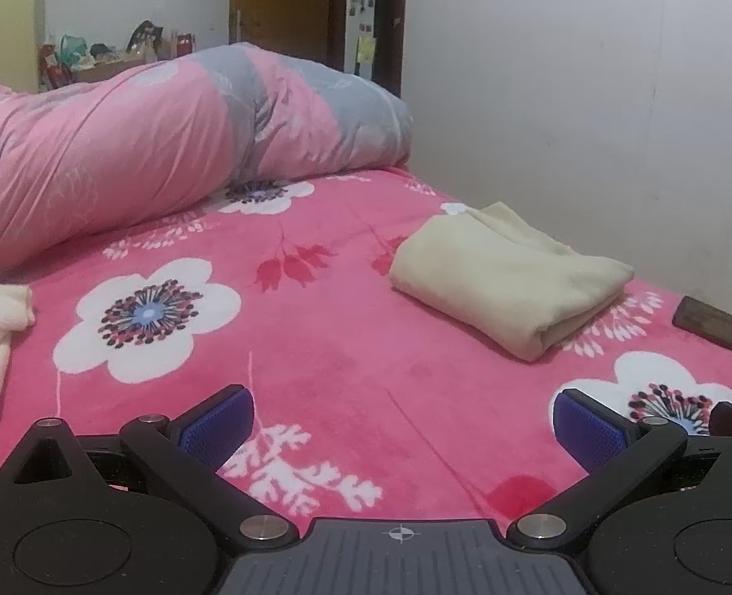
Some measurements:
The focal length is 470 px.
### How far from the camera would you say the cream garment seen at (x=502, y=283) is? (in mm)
483 mm.

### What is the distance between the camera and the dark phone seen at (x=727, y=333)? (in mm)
Looks like 453 mm.

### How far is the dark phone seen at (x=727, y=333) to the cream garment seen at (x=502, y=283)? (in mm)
~304 mm

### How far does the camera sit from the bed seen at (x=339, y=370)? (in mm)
Roughly 445 mm.

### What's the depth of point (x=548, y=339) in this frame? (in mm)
455 mm from the camera.

